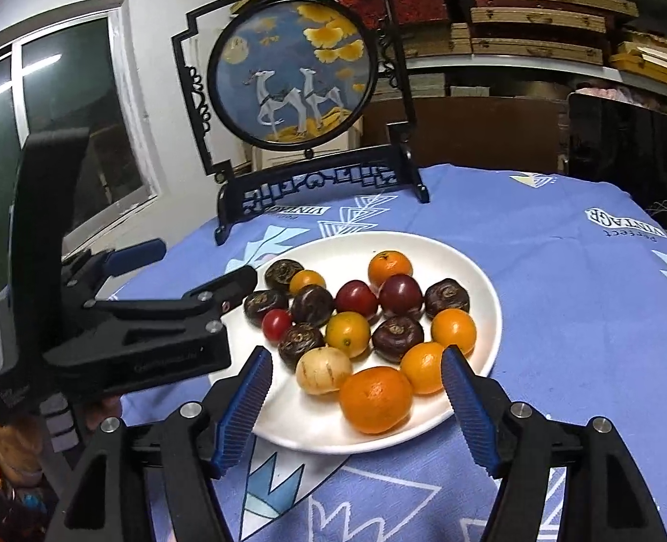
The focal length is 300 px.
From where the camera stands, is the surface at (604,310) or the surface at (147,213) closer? surface at (604,310)
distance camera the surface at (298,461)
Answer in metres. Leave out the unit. 0.177
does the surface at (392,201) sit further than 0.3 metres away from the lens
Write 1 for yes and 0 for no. 1
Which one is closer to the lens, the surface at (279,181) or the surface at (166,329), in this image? surface at (166,329)
